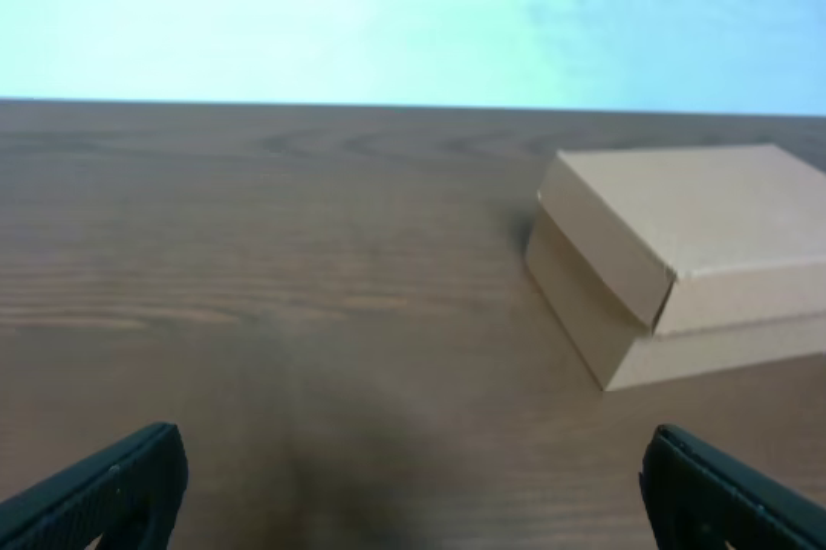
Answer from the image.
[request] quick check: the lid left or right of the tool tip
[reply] right
